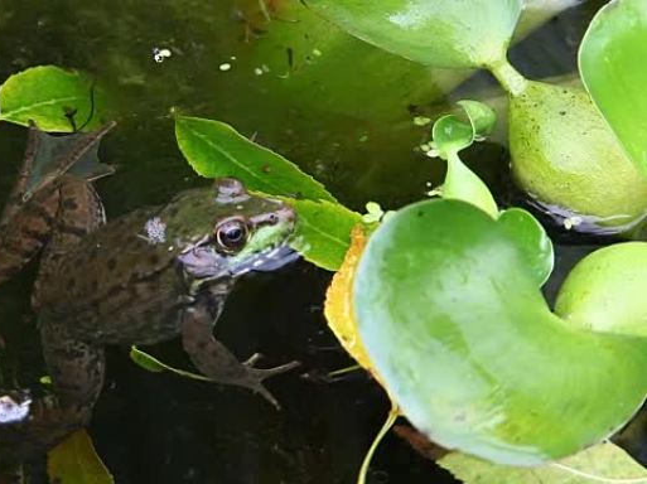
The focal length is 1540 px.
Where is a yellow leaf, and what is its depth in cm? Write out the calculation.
Pixel: (346, 303)
Edges: (351, 231), (360, 364)
Apparent size = √((360 - 351)² + (364 - 231)²) = 133 px
True size ≈ 3.1 cm
Distance from the camera = focal length × true size / apparent size = 1540 × 3.1 / 133 = 35.9 cm
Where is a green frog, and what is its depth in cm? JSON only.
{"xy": [129, 269], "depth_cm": 39.8}
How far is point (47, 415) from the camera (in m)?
0.39
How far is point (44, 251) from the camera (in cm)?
42.2
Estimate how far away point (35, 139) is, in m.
0.44
